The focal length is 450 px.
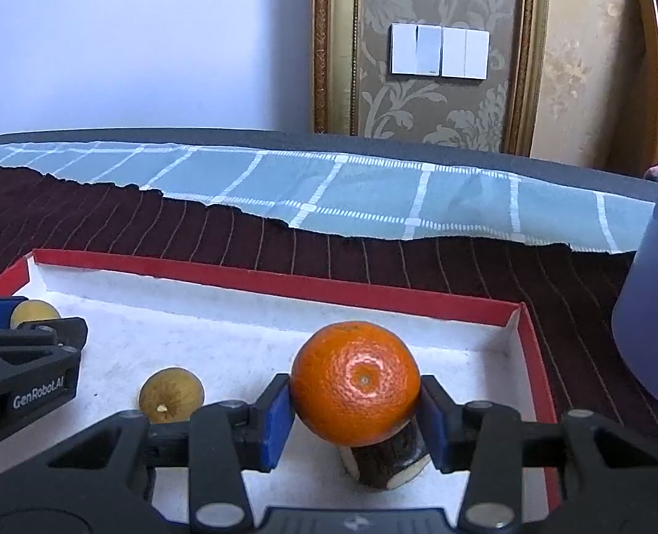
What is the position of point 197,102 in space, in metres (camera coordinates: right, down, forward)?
(-0.264, -0.325, 0.846)

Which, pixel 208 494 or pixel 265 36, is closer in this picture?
pixel 208 494

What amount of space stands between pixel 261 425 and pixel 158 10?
890 mm

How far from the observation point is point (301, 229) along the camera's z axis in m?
0.353

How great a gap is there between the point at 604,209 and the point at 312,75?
52.0 centimetres

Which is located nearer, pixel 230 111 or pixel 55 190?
pixel 55 190

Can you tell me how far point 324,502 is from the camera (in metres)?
0.168

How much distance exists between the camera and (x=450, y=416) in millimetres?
99

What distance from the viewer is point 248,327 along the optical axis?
25.8cm

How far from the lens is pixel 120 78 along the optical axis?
31.83 inches

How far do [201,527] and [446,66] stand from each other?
802 millimetres

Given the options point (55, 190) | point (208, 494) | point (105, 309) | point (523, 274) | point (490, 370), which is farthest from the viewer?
point (55, 190)

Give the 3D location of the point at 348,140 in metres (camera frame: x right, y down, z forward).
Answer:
(0.023, -0.151, 0.537)

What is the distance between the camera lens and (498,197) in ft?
1.340

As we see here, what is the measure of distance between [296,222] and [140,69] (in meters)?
0.656

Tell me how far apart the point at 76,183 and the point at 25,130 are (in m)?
0.607

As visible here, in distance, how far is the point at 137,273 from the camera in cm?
26.2

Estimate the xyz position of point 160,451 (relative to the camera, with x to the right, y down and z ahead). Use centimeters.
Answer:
(-3.5, 3.8, 8.5)

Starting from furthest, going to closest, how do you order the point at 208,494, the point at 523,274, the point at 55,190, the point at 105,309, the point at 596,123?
the point at 596,123 > the point at 55,190 > the point at 523,274 > the point at 105,309 > the point at 208,494

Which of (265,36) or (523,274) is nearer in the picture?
(523,274)

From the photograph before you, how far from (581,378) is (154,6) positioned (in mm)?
901

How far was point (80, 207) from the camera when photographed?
0.401 metres

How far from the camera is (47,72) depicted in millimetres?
785
